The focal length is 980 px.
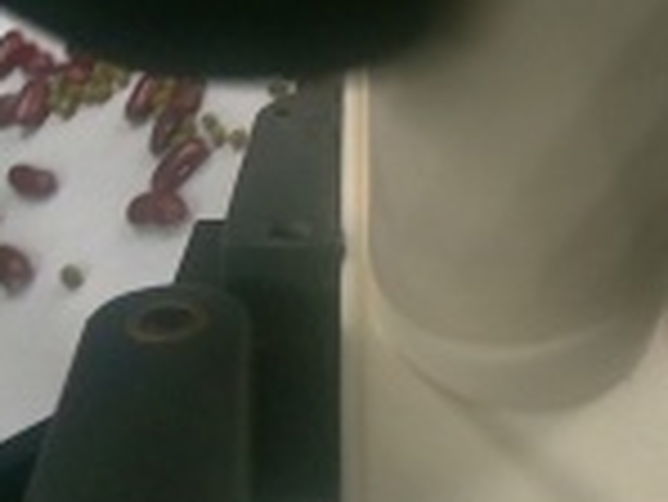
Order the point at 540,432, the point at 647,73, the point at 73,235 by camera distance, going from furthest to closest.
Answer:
the point at 73,235
the point at 540,432
the point at 647,73

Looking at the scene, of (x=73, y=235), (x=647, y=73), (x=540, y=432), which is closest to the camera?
(x=647, y=73)

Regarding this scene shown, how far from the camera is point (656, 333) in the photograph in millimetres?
80

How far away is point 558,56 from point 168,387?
0.113ft

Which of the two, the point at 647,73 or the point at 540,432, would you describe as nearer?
the point at 647,73

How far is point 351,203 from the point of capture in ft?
0.291

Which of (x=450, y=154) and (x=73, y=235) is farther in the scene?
(x=73, y=235)

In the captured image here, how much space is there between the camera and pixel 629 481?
0.072m

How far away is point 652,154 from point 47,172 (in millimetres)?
218

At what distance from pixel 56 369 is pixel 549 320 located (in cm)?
17.2

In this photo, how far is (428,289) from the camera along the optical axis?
75mm

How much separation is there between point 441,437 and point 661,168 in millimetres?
27

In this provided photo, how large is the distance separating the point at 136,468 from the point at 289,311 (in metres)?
0.024

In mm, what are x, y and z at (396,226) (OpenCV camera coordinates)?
(5, -2, 74)

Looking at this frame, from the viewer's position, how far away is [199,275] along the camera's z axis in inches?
3.51

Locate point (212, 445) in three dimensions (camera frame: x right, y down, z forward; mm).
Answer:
(-7, 12, 63)

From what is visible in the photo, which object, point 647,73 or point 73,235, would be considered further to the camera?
point 73,235

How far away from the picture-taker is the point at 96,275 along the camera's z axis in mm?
233

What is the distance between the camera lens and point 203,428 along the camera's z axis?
6.5 cm

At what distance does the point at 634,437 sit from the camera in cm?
7.4

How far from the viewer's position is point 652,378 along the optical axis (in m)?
0.077

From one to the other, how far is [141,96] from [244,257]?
183 millimetres

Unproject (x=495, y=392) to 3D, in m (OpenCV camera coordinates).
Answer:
(0.013, 0.011, 0.076)
